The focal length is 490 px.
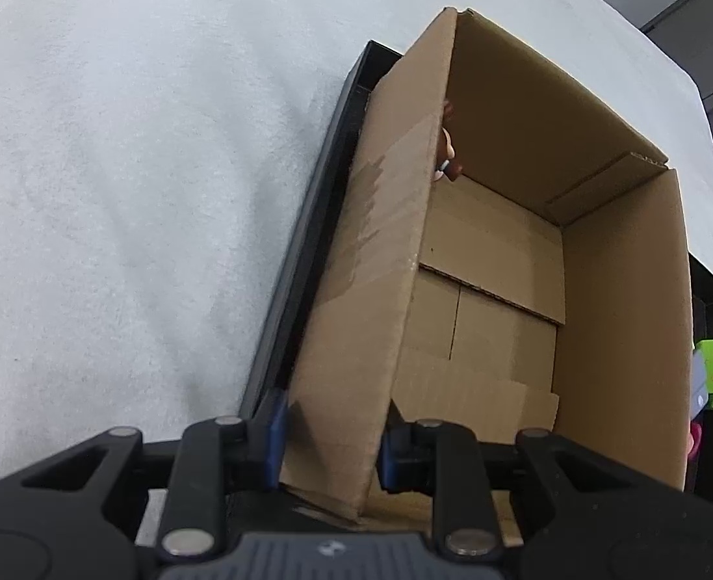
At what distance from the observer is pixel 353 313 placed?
154mm

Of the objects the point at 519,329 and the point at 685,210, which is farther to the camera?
the point at 685,210

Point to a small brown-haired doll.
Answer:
(448, 155)

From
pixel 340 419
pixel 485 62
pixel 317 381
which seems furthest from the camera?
pixel 485 62

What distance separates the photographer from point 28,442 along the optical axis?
0.496ft

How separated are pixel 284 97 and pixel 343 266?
12.1cm

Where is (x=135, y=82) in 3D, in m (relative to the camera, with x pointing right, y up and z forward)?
(-0.110, 0.105, 0.210)

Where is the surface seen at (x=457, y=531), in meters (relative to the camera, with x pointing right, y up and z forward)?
(0.015, -0.035, 0.063)

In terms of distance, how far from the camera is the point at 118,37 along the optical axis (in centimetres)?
21.2

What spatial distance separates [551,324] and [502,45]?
160 millimetres

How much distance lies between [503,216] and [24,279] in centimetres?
24.9

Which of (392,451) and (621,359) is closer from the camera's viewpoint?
(392,451)

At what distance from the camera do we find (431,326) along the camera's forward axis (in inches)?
9.27

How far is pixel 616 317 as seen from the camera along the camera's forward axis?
233 mm

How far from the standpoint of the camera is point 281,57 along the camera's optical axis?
0.827 feet

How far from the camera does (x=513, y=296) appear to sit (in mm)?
258

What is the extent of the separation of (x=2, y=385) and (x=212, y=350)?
91 mm

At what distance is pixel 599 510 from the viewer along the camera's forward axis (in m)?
0.063

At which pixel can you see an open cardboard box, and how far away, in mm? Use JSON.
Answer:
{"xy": [623, 320], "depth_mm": 228}
